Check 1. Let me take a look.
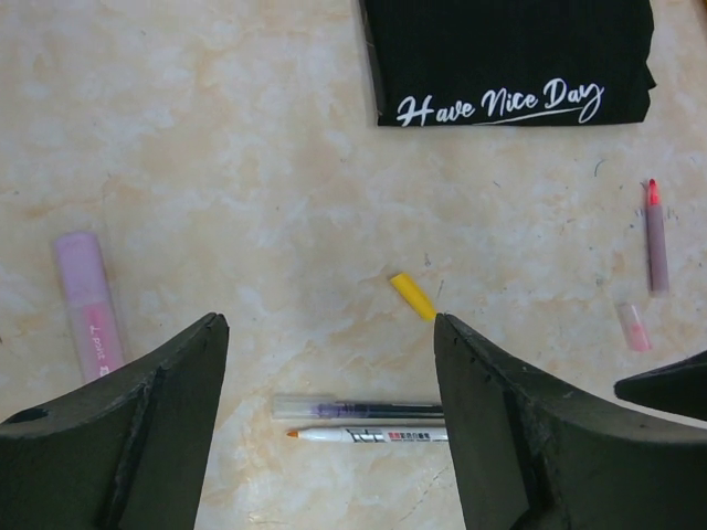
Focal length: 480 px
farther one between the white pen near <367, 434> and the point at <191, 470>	The white pen near <367, 434>.
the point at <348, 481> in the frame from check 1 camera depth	32 cm.
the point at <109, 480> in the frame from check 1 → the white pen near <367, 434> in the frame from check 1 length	27 cm.
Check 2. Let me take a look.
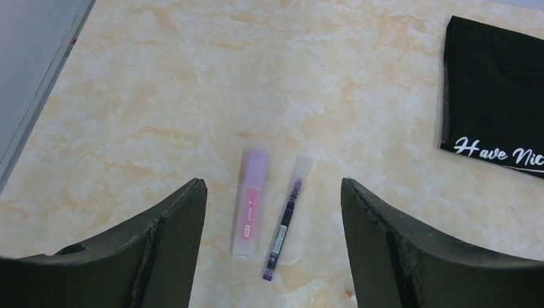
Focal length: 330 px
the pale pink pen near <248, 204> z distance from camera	36 cm.
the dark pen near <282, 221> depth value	36 cm.
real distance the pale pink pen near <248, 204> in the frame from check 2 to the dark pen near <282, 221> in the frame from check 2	4 cm.
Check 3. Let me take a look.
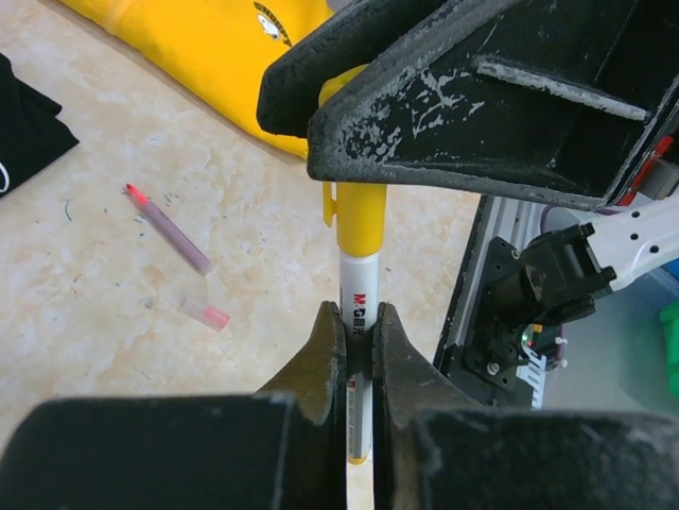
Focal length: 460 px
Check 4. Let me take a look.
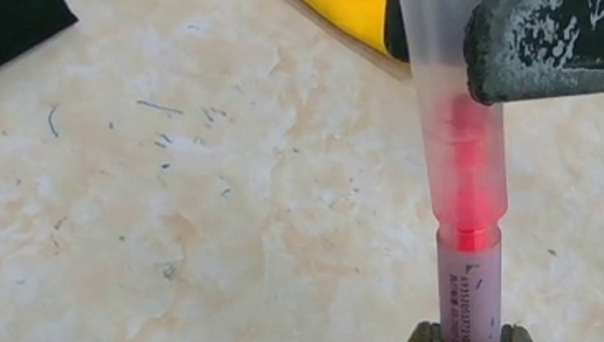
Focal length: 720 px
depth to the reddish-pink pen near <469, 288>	12 cm.
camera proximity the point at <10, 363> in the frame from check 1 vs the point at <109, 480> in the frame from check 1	The point at <109, 480> in the frame from check 1.
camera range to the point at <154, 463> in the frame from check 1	9 cm.
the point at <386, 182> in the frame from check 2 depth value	39 cm.
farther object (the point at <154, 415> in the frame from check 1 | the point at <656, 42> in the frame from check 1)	The point at <656, 42> in the frame from check 1.
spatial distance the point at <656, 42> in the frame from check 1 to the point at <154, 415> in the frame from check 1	56 cm.
